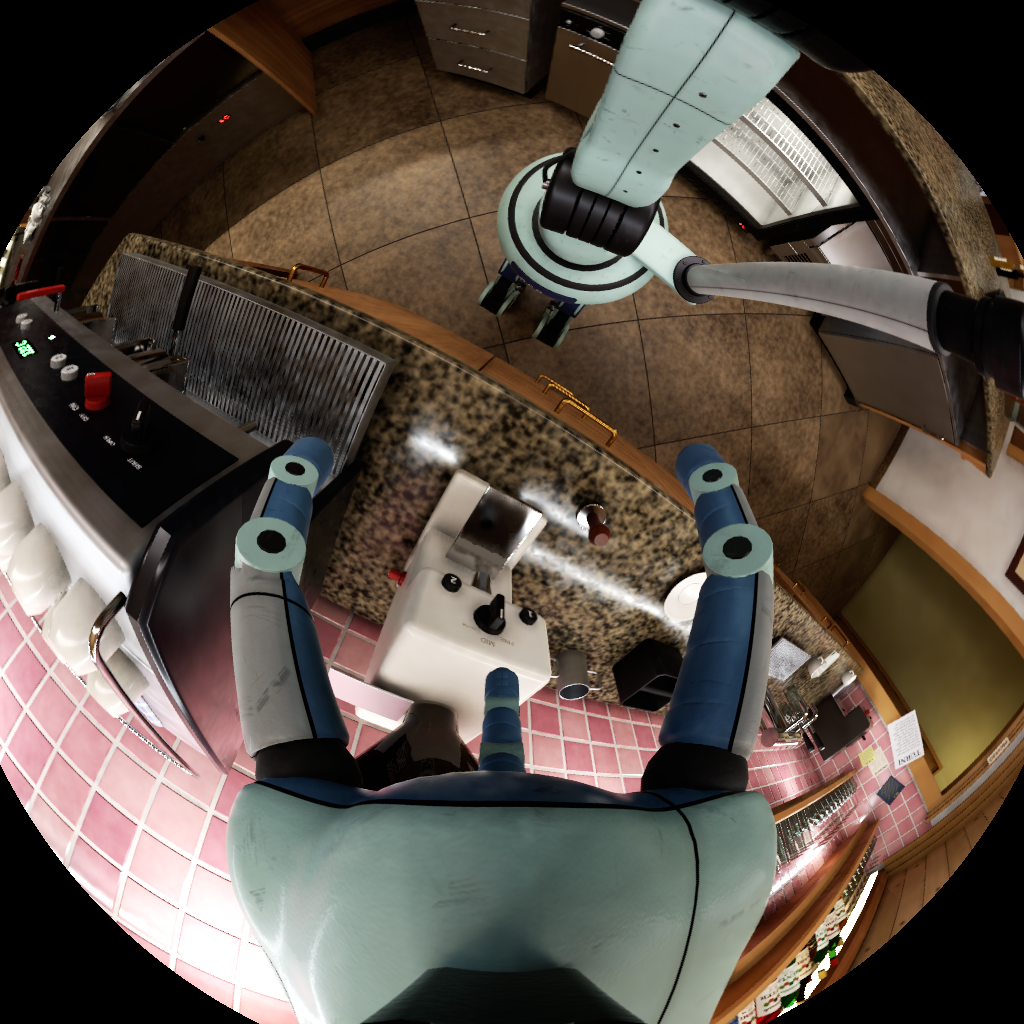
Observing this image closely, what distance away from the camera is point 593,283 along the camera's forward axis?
0.506 metres

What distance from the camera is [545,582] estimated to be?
27.10 inches

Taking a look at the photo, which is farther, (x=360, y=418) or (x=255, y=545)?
(x=360, y=418)

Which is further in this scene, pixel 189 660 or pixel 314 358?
pixel 314 358

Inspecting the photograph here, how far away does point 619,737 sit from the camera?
2.765 ft

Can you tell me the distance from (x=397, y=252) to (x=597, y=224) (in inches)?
51.04

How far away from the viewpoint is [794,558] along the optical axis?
1.914 metres

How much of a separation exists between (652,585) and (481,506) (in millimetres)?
442

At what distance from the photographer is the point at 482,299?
898 mm

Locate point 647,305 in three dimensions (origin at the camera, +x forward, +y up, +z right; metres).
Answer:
(1.234, 0.901, 0.591)

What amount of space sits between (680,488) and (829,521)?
1860mm

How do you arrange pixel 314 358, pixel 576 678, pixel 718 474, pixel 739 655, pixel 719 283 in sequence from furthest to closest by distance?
pixel 576 678 → pixel 314 358 → pixel 719 283 → pixel 718 474 → pixel 739 655

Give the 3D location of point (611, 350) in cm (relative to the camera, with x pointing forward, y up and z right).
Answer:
(134.0, 70.1, 43.2)

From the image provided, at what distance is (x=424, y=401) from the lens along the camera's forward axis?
516 millimetres

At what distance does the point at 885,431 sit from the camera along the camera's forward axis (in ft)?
4.646

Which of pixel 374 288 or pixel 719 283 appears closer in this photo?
pixel 719 283

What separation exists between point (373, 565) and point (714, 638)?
700 millimetres

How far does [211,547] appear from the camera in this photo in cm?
15.7

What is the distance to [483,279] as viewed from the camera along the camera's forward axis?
119.6 cm

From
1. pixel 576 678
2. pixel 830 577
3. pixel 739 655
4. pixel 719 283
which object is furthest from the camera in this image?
pixel 830 577

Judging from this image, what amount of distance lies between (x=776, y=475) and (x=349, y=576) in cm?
216.1

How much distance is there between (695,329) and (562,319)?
84.5 cm

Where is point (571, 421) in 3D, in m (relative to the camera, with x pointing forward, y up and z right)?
(0.730, 0.199, 0.131)
